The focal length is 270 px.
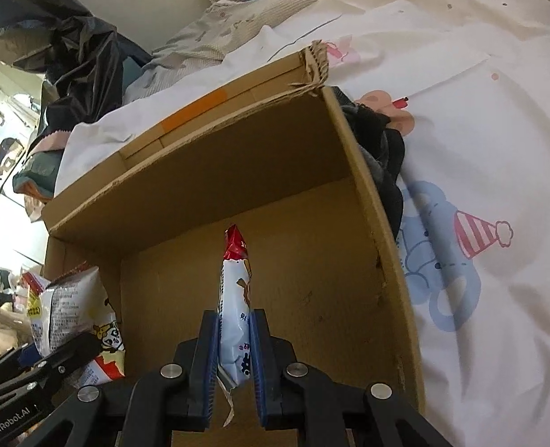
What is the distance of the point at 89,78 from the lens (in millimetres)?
554

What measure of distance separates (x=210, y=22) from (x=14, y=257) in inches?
94.51

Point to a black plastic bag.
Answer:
(67, 33)

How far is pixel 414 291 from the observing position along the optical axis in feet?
0.581

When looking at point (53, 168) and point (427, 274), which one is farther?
point (53, 168)

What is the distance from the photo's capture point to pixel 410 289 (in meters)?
0.180

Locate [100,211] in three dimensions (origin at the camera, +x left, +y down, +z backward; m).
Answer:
(0.145, -0.013, -0.196)

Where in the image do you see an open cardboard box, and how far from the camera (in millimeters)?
(289,167), 196 millimeters

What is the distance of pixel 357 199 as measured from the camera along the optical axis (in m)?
0.210

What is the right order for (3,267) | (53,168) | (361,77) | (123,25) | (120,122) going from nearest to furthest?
1. (361,77)
2. (53,168)
3. (120,122)
4. (123,25)
5. (3,267)

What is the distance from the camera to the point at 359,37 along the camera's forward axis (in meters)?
0.336

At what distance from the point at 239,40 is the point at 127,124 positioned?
37.8 cm

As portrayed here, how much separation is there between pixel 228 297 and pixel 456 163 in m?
0.214

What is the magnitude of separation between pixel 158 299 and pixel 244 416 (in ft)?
0.472

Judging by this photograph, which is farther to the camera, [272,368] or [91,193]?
[91,193]

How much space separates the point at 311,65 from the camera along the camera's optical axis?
177 mm

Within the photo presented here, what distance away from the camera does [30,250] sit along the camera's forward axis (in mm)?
1769

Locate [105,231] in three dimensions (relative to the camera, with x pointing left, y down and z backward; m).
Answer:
(0.159, 0.004, -0.224)

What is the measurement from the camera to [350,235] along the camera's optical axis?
205 millimetres
